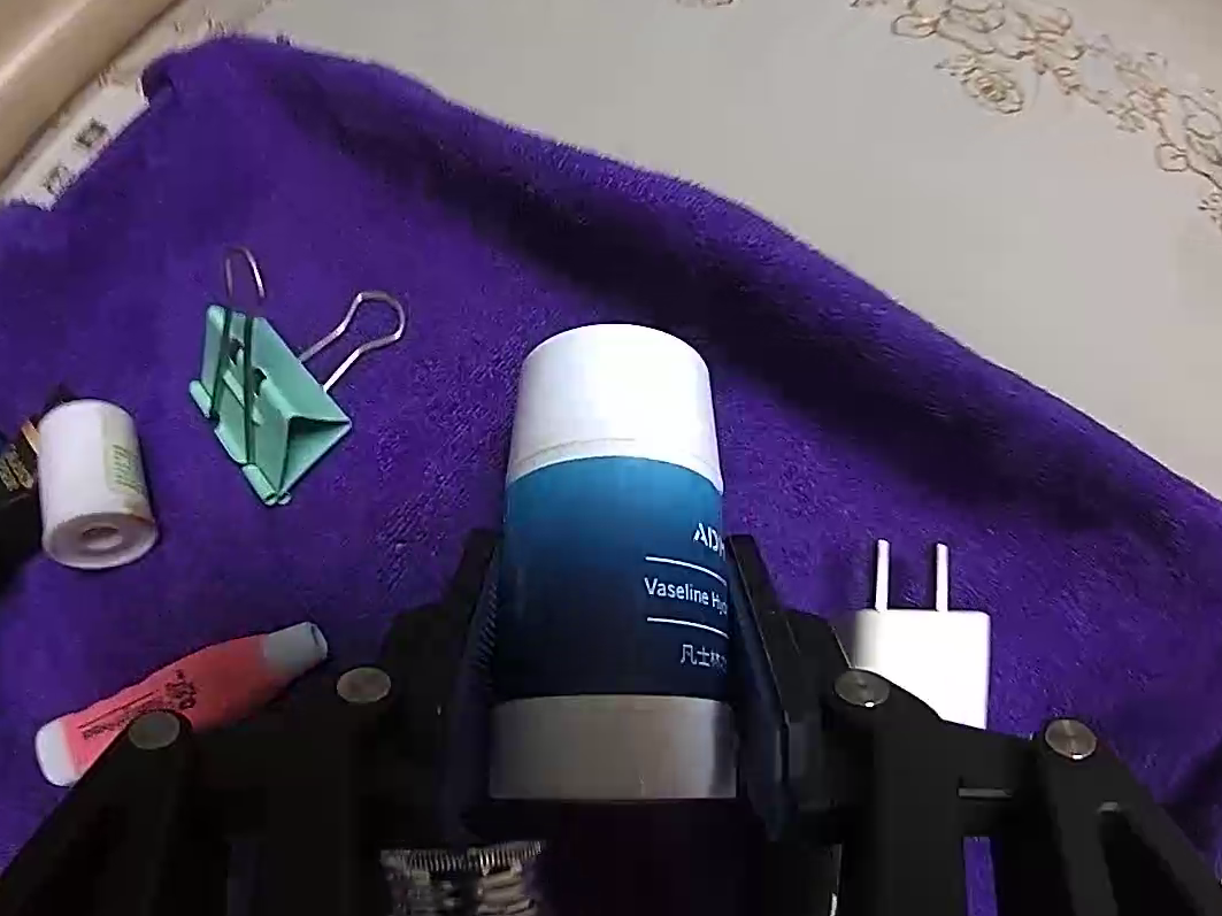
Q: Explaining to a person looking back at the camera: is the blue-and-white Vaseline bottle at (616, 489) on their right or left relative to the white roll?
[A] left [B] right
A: [A] left
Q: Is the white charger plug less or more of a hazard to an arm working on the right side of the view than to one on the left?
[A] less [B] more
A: [B] more
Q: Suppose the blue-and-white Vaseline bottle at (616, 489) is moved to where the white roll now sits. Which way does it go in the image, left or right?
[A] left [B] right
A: [A] left
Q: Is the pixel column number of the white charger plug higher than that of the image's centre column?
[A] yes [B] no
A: [A] yes
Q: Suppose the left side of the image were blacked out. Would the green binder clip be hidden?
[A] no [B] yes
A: [B] yes
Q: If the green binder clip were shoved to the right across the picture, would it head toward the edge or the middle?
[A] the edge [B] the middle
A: [B] the middle
